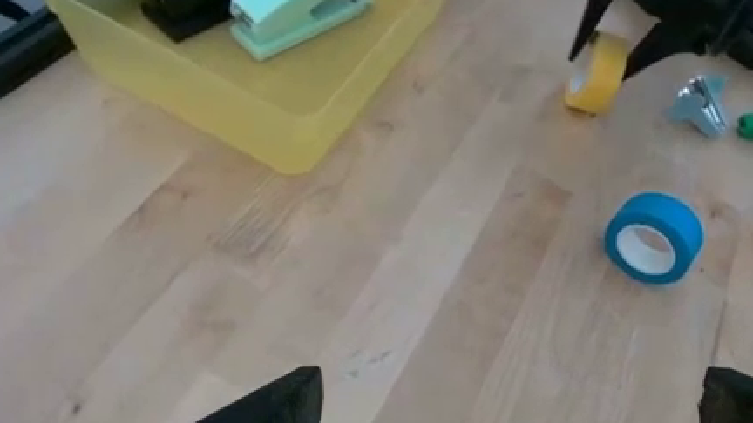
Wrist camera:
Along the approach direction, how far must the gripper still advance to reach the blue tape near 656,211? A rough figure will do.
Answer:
approx. 27 cm
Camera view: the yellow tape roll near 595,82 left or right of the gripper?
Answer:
right
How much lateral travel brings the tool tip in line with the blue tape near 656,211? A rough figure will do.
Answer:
right by 12 cm
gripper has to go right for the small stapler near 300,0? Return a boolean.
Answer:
false
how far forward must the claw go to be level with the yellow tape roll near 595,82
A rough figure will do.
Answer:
approx. 38 cm
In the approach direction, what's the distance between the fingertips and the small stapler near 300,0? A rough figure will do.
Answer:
approx. 35 cm
